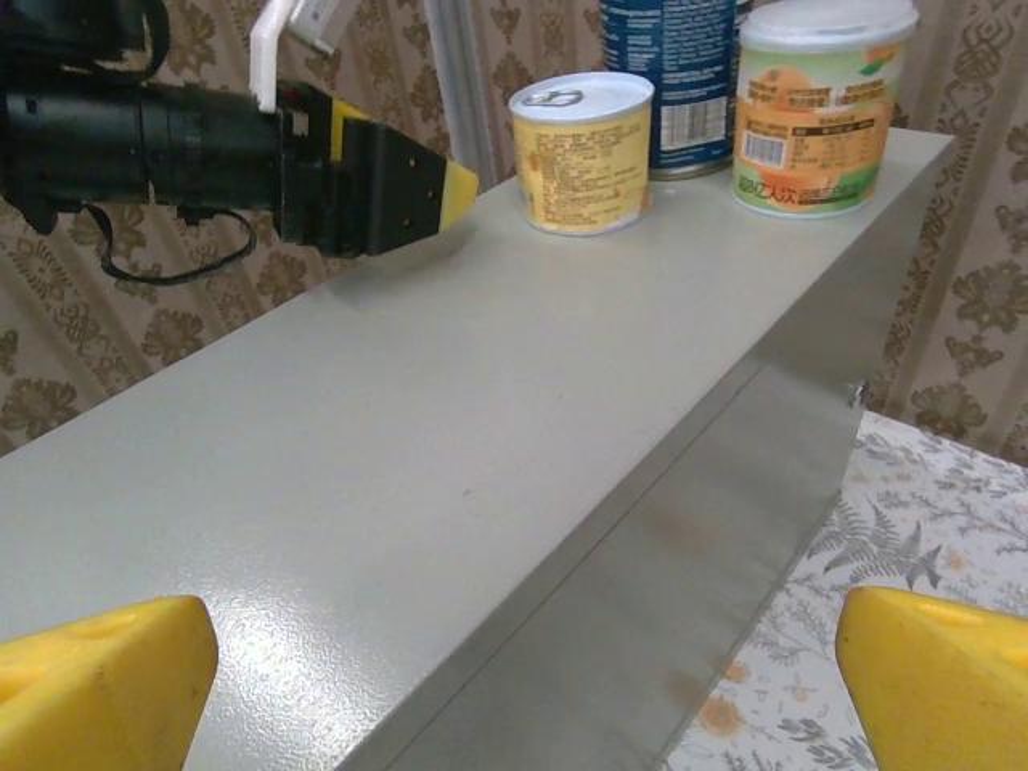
| true width of the can at (580,124) | 6.8 centimeters |
